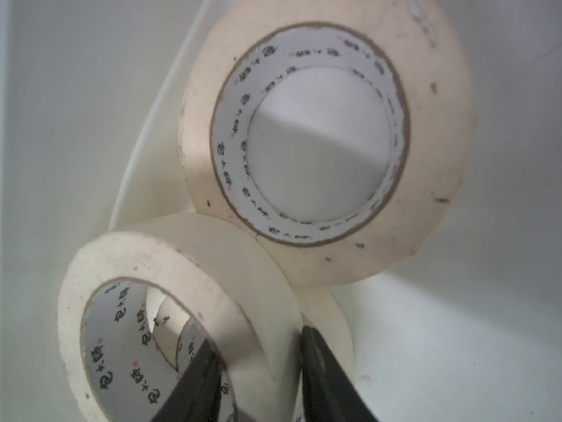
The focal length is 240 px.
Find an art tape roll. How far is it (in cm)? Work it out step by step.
Pixel: (278, 38)
Edge pixels: (179, 142), (469, 142)
Span in the image = 469 − 179 = 290 px
Real span ≈ 11.6 cm
Depth = focal length × real span ÷ span in the image = 240 × 11.6 ÷ 290 = 9.6 cm
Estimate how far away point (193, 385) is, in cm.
6.6
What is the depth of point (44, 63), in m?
0.082
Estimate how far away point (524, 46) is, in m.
0.096
